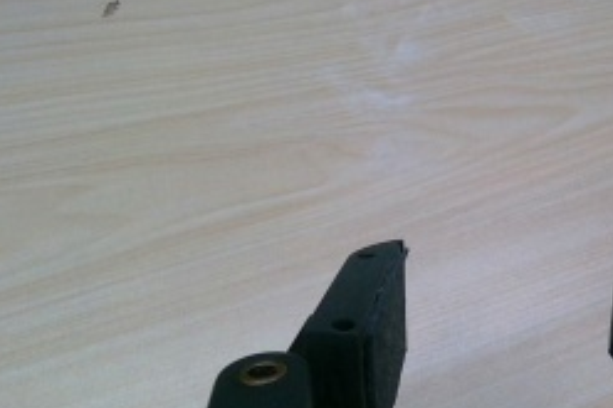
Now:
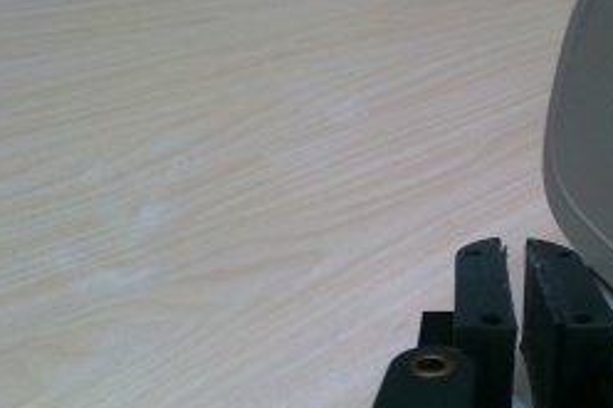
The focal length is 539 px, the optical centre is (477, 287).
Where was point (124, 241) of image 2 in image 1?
[385, 69]
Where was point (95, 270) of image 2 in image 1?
[361, 89]
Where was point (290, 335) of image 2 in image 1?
[548, 174]
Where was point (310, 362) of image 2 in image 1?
[570, 201]
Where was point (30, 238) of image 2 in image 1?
[302, 54]
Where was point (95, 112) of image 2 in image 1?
out of view
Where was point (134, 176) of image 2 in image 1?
[388, 16]
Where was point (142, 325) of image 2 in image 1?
[408, 141]
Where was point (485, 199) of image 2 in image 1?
out of view
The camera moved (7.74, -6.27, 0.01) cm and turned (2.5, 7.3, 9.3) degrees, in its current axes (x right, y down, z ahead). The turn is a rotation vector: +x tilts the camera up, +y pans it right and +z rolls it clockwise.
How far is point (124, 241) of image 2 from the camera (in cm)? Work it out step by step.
Match in image 1: (385, 69)
Lens distortion: small
Corrected for the turn = (385, 69) rotated by (-2.5, -7.3, -9.3) degrees = (281, 112)
Disparity in x = 281 − 124 = 157 px
Pixels from centre = 281 − 477 = -196 px
Depth = (focal length × move right − pixels from centre × move ahead) ÷ disparity = (539 × 7.74 − (-196) × 0.01) ÷ 157 = (4171.86 − (-1.96)) ÷ 157 = 4173.82 ÷ 157 = 26.6 cm
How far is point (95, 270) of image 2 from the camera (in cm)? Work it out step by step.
Match in image 1: (361, 89)
Lens distortion: small
Corrected for the turn = (361, 89) rotated by (-2.5, -7.3, -9.3) degrees = (259, 135)
Disparity in x = 259 − 95 = 164 px
Pixels from centre = 259 − 477 = -218 px
Depth = (focal length × move right − pixels from centre × move ahead) ÷ disparity = (539 × 7.74 − (-218) × 0.01) ÷ 164 = (4171.86 − (-2.18)) ÷ 164 = 4174.04 ÷ 164 = 25.5 cm
